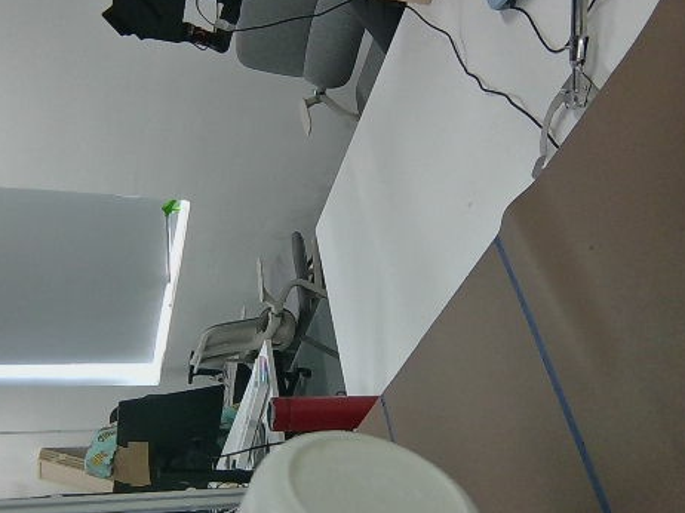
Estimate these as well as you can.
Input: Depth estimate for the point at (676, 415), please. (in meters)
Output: 0.558
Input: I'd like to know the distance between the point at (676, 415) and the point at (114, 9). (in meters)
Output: 1.045
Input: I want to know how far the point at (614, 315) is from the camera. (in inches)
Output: 24.7
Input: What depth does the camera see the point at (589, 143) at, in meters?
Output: 0.670
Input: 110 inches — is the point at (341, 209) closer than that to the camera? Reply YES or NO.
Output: YES
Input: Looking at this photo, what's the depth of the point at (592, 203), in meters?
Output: 0.662
